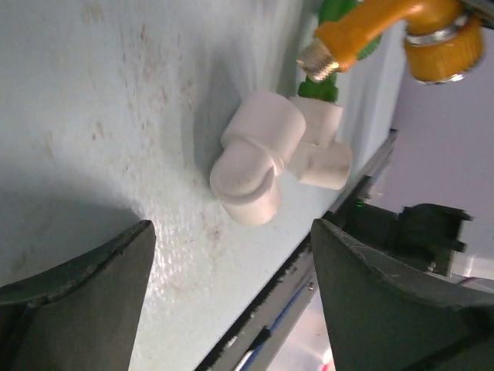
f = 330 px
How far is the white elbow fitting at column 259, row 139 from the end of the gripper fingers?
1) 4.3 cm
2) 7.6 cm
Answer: 1
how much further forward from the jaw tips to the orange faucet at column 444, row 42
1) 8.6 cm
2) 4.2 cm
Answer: 1
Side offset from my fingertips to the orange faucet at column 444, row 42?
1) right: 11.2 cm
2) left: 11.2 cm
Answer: 1
